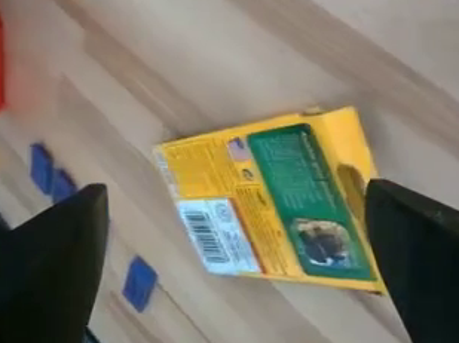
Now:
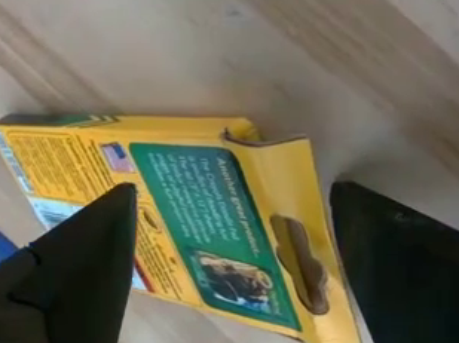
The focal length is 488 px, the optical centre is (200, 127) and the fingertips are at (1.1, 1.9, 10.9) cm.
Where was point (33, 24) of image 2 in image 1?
[172, 79]
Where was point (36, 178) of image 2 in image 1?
[183, 183]
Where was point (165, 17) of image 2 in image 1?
[246, 60]
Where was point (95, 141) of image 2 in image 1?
[224, 140]
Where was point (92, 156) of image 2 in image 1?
[222, 153]
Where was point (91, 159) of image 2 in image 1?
[221, 155]
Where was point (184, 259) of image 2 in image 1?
[287, 229]
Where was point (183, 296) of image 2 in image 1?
[288, 270]
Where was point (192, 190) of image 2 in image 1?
[287, 164]
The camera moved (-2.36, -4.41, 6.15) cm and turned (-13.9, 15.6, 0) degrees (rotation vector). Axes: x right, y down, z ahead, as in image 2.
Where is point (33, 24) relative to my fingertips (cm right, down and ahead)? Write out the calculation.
In image 1: (172, 79)
Lens distortion: small
With the camera's turn undone = (172, 79) rotated by (13.9, -15.6, 0) degrees = (27, -53)
Shift in y = -53 - 24 = -77 px
Pixels from centre = -53 - 127 = -180 px
Depth = (focal length * move down - pixels from centre * move ahead) / shift = (488 * (-4.41) - (-180) * 6.15) / (-77) = (-2152.08 - (-1107)) / (-77) = -1045.08 / (-77) = 13.6 cm
Right of the camera = (x - centre x) * depth / focal length = (33 - 200) * 13.6 / 488 = -4.7 cm
Down from the camera = (y - centre y) * depth / focal length = (24 - 127) * 13.6 / 488 = -2.9 cm
Offset = (right, down, depth) - fingertips = (-4.7, -2.9, 13.6) - (1.1, 1.9, 10.9) = (-5.8, -4.8, 2.7) cm
Would the fingertips close on that exact spot? no
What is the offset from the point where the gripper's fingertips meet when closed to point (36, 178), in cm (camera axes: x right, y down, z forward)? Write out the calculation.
In image 1: (183, 183)
Lens distortion: small
With the camera's turn undone = (183, 183) rotated by (13.9, -15.6, 0) degrees = (44, 63)
Shift in y = 63 - 178 = -115 px
Pixels from centre = 63 - 127 = -64 px
Depth = (focal length * move down - pixels from centre * move ahead) / shift = (488 * (-4.41) - (-64) * 6.15) / (-115) = (-2152.08 - (-393.6)) / (-115) = -1758.48 / (-115) = 15.3 cm
Right of the camera = (x - centre x) * depth / focal length = (36 - 200) * 15.3 / 488 = -5.1 cm
Down from the camera = (y - centre y) * depth / focal length = (178 - 127) * 15.3 / 488 = 1.6 cm
Offset = (right, down, depth) - fingertips = (-5.1, 1.6, 15.3) - (1.1, 1.9, 10.9) = (-6.2, -0.3, 4.4) cm
Would the fingertips close on that exact spot? no
